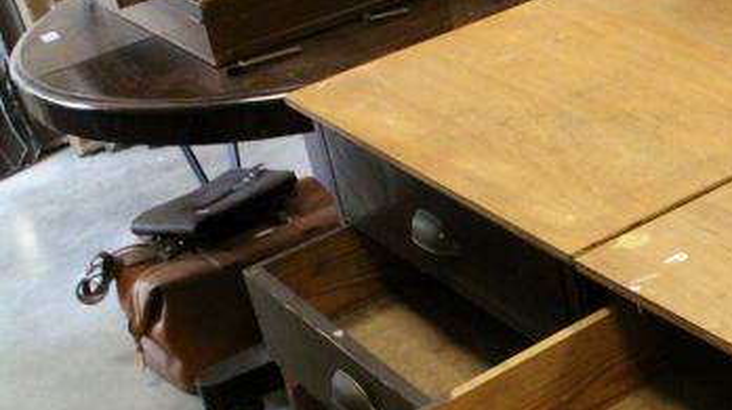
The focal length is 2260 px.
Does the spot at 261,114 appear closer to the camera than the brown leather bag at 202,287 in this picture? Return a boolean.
True
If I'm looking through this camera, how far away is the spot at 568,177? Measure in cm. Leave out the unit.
192.8
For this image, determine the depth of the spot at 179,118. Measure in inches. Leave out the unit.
97.4
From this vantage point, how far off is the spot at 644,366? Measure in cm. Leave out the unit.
192.8
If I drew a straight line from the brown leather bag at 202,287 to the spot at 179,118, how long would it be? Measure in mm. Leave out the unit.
459
